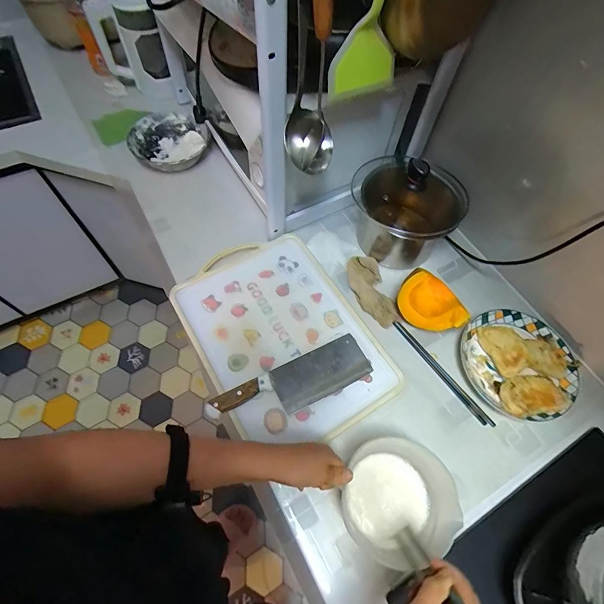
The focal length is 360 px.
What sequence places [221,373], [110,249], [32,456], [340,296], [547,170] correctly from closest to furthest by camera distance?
[32,456] < [221,373] < [340,296] < [547,170] < [110,249]

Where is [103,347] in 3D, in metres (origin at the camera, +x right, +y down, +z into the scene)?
(-0.756, 0.174, 1.355)

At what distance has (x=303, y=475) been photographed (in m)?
0.431

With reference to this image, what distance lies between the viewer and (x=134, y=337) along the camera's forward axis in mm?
1389

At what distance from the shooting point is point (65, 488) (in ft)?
1.141

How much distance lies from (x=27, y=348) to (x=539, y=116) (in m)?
1.718

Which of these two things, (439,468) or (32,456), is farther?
(439,468)

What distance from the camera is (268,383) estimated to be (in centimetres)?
58.5

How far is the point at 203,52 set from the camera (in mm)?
627

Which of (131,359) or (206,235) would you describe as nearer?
(206,235)

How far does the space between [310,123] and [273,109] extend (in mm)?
66

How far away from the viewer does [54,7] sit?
78.2 cm

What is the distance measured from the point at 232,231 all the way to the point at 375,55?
2.330 feet

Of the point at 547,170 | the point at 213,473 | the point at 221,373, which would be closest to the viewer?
the point at 213,473

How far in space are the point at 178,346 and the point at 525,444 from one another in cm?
117.4

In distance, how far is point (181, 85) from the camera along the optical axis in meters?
0.909

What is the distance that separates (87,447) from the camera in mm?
360

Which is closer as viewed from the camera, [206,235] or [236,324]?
[236,324]

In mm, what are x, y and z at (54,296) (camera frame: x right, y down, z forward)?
(-1074, -23, 1541)

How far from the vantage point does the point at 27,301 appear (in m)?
1.533

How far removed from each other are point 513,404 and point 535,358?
0.095 meters

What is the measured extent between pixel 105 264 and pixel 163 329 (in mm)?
347

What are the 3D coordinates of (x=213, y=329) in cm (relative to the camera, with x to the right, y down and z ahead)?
(-16.3, 5.0, 65.2)
